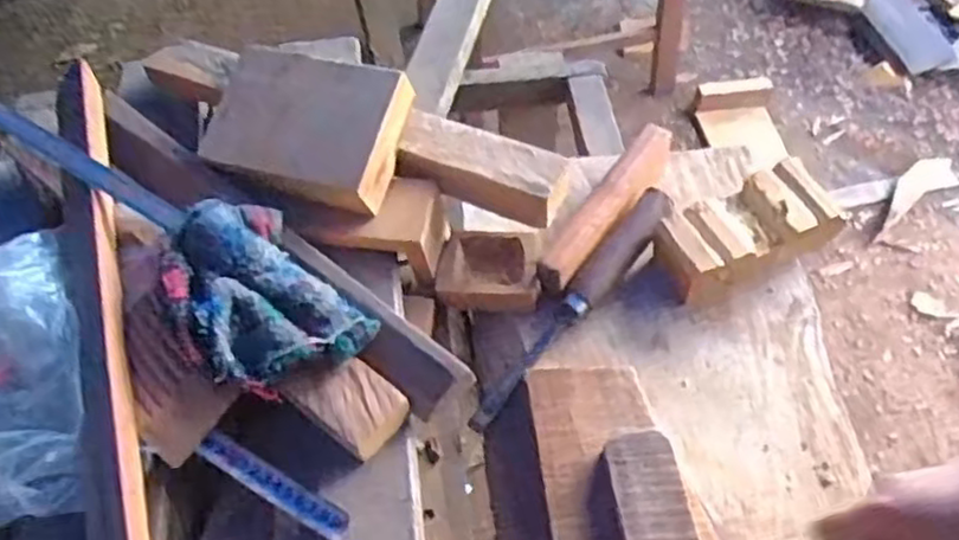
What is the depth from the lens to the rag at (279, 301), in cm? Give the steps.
Edges: (189, 207), (350, 358)
Physical size parallel to the image plane ≈ 15.3 cm
Apparent size = √((350 - 189)² + (358 - 207)²) = 221 px
Focal length ≈ 800 px
Depth = focal length · physical size / apparent size = 800 · 15.3 / 221 = 55.4 cm
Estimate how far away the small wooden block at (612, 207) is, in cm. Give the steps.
Edges: (670, 131), (541, 284)
Physical size parallel to the image plane ≈ 17.2 cm
Apparent size = √((670 - 541)² + (284 - 131)²) = 200 px
Depth = focal length · physical size / apparent size = 800 · 17.2 / 200 = 68.8 cm
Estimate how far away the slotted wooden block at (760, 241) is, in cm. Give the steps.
Edges: (665, 269), (822, 187)
Physical size parallel to the image plane ≈ 14.9 cm
Apparent size = √((822 - 665)² + (269 - 187)²) = 177 px
Depth = focal length · physical size / apparent size = 800 · 14.9 / 177 = 67.3 cm
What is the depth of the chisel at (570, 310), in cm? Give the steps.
Edges: (667, 195), (468, 424)
Physical size parallel to the image plane ≈ 24.7 cm
Apparent size = √((667 - 468)² + (424 - 195)²) = 303 px
Depth = focal length · physical size / apparent size = 800 · 24.7 / 303 = 65.2 cm
